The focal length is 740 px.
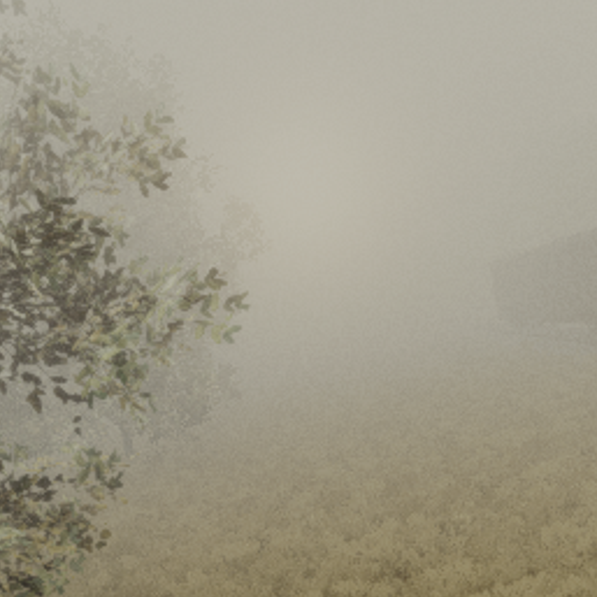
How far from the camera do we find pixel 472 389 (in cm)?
2835

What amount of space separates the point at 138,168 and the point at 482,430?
51.7 ft

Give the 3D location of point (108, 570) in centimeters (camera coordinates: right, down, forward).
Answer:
(-387, 553, 1447)

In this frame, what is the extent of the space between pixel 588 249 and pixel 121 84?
19.3 metres

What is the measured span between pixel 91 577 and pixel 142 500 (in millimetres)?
7065

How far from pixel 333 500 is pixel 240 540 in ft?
7.94

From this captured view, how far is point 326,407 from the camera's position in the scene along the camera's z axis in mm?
33737

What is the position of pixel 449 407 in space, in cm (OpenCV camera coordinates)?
(540, 397, 2602)

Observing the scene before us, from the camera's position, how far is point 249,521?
17236 mm

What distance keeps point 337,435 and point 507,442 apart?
7.73 m

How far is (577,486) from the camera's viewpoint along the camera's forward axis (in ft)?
46.3

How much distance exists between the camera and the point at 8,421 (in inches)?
1002

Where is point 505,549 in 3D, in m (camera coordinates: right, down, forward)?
(3.39, 4.10, 11.42)
